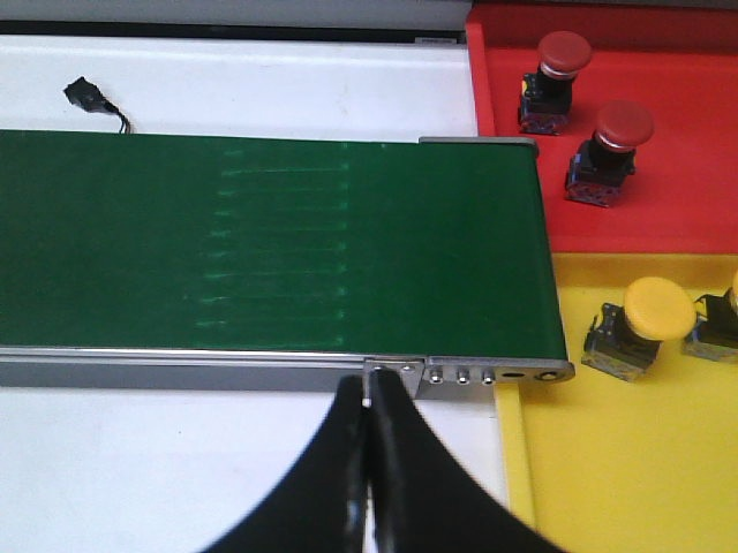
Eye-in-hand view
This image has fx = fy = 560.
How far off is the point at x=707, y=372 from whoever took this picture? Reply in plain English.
36 cm.
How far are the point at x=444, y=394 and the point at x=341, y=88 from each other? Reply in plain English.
About 28 cm apart.
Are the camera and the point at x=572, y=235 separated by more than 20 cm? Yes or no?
Yes
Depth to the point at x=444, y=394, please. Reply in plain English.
It's about 36 cm away.
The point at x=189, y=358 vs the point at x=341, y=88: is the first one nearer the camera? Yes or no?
Yes
